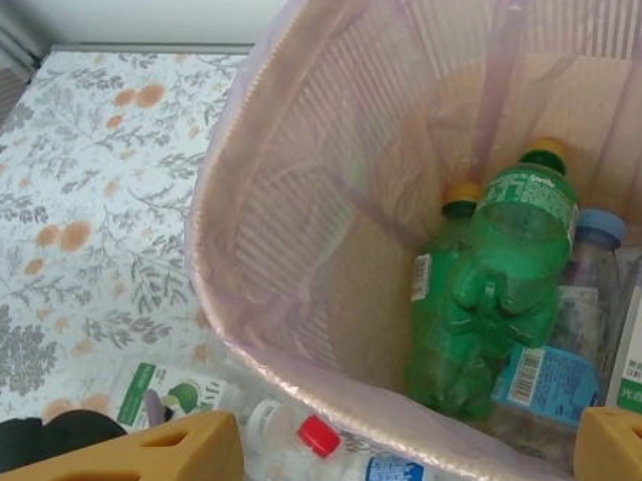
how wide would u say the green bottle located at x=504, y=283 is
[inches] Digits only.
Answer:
2.3
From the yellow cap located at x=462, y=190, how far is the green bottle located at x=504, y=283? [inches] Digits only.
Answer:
4.8
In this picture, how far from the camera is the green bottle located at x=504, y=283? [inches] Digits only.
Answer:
11.7
